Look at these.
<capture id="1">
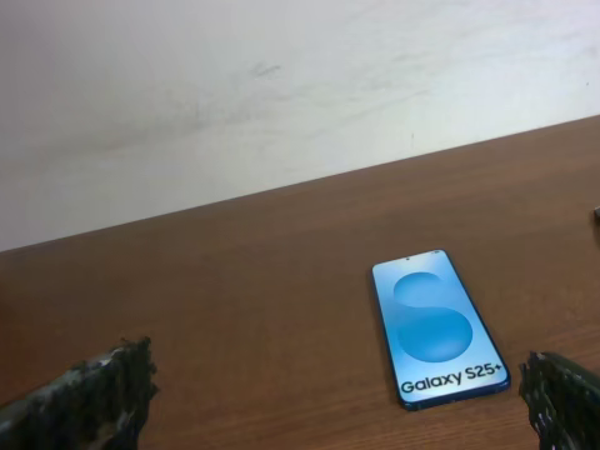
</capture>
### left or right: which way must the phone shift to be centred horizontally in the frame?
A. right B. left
B

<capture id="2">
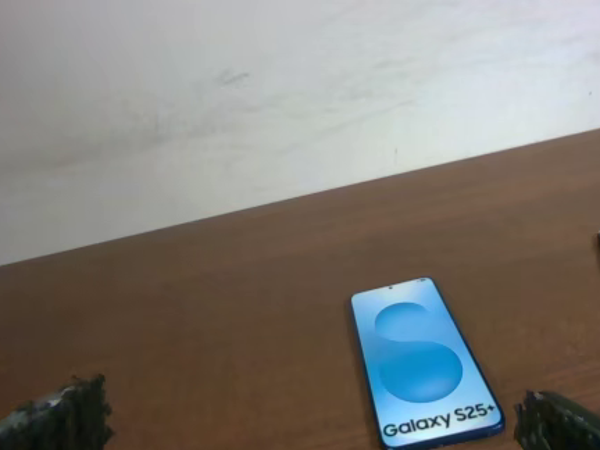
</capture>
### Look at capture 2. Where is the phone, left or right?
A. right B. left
A

